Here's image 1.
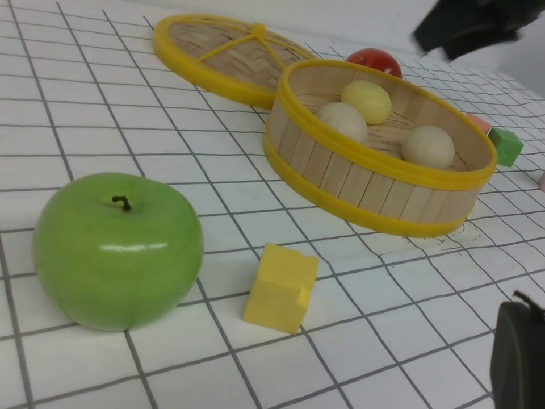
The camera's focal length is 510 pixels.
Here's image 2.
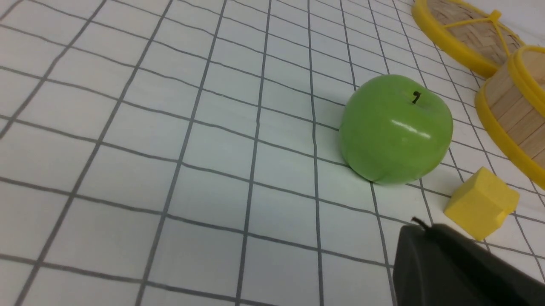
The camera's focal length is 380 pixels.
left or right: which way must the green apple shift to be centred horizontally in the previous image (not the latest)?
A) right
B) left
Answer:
A
